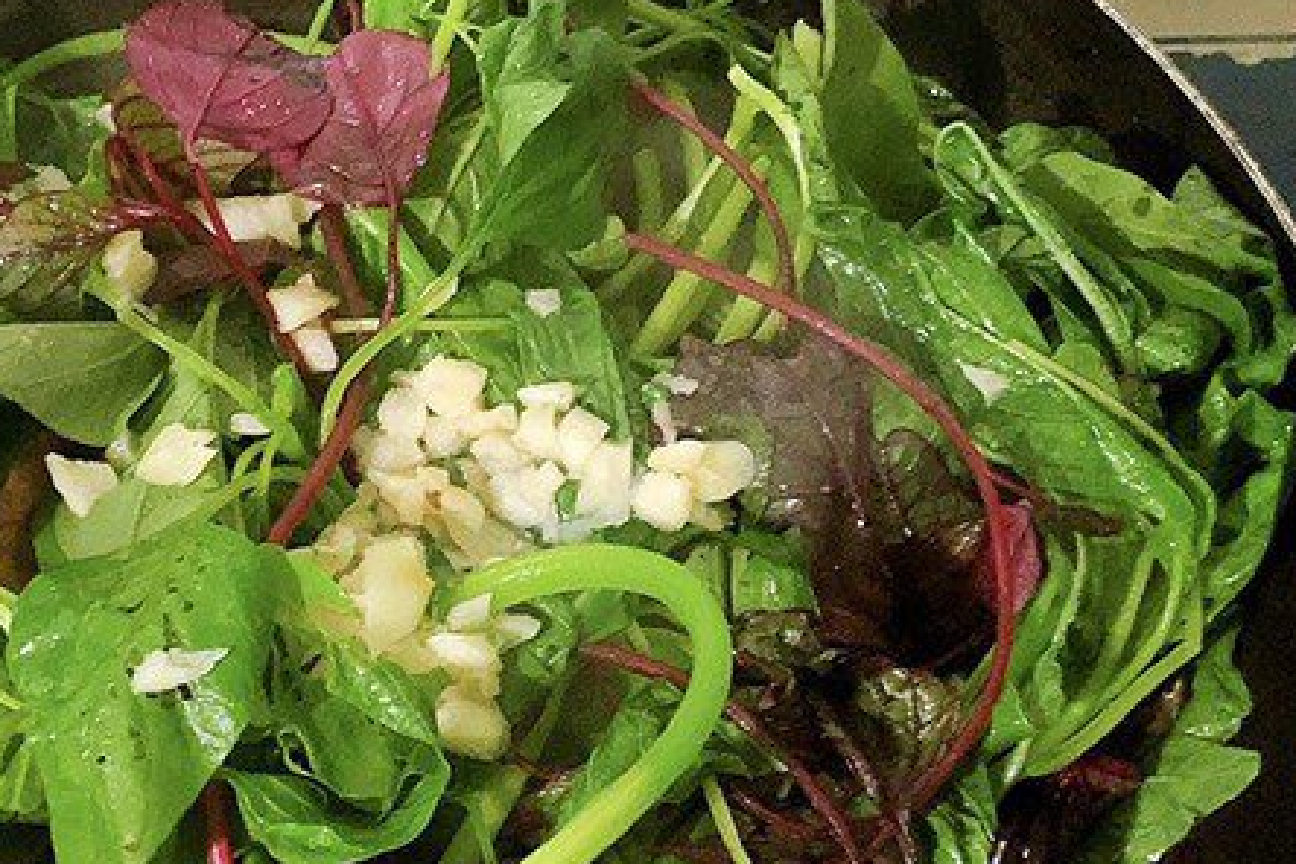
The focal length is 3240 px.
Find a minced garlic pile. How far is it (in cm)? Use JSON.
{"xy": [494, 515], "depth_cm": 45.7}
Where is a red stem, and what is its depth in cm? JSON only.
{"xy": [953, 433], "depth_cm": 45.4}
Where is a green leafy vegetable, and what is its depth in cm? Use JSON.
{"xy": [313, 631], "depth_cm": 42.4}
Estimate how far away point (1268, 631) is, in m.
0.48
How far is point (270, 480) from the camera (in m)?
0.45
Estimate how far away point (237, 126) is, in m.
0.47
